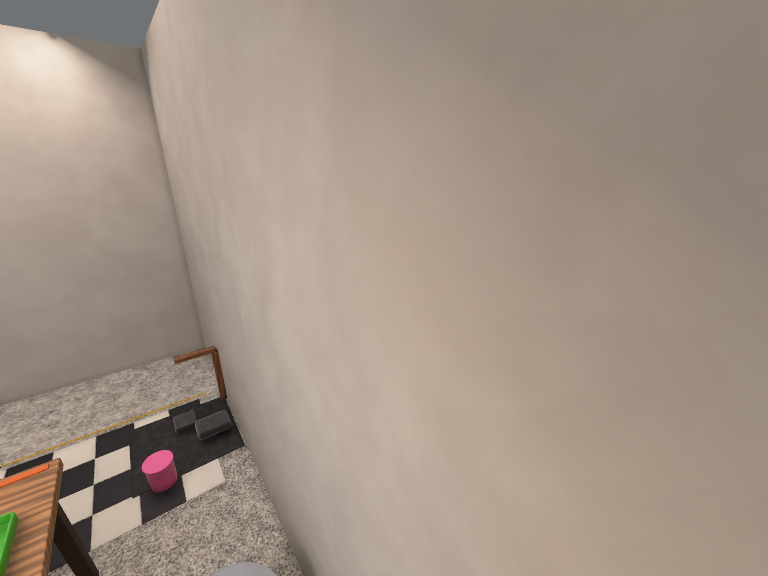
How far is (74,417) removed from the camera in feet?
8.07

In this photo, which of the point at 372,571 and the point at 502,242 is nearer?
the point at 502,242

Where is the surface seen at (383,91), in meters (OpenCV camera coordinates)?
(-0.001, -0.255, 0.418)

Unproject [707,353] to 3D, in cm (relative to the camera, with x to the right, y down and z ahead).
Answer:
(22.1, 4.5, 22.0)

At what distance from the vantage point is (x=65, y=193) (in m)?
2.33

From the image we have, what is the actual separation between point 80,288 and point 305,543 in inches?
103.04

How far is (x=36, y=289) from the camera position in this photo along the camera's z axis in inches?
95.08

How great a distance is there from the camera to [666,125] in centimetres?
21.2

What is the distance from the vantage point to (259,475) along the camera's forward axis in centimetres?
211.4

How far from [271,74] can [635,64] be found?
679 mm

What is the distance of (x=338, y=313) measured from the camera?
66.5 cm

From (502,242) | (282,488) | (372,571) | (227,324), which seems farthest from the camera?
(227,324)

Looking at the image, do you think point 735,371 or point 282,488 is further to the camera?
point 282,488

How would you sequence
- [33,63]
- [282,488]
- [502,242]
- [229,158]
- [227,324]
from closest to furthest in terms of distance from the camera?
[502,242]
[229,158]
[282,488]
[227,324]
[33,63]

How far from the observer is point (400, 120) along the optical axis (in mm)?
405

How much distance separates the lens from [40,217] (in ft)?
7.53

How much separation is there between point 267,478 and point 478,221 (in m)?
2.11

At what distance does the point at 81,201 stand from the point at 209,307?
1.25 metres

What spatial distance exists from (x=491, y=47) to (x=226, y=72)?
0.90 m

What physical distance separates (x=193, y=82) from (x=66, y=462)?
2.52m

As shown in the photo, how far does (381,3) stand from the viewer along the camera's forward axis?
38.8 cm

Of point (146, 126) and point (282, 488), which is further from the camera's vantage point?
point (146, 126)

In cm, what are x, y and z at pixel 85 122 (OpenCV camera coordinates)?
(-209.3, -116.0, 226.2)
